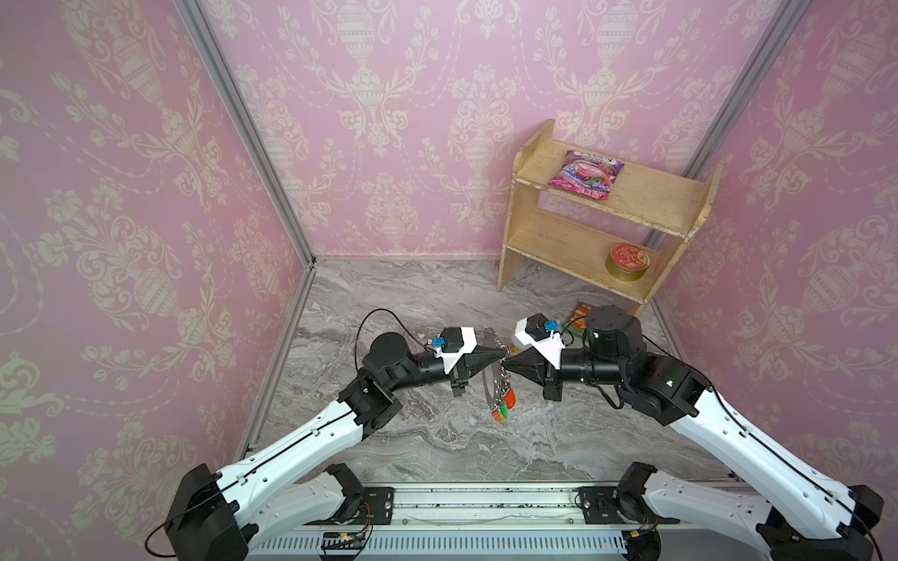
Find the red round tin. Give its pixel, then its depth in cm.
(626, 262), 87.3 cm
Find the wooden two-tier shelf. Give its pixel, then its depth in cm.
(629, 270), 86.3 cm
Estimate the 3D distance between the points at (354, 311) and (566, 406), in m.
0.679
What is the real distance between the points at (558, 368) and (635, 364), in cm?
11.2
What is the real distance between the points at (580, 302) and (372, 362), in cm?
79.7
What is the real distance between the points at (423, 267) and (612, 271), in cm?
61.0
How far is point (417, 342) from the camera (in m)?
0.525
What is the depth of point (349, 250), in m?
1.252
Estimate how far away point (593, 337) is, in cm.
49.9
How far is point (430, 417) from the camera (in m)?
0.876
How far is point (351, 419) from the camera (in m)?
0.516
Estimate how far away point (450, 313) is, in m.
1.083
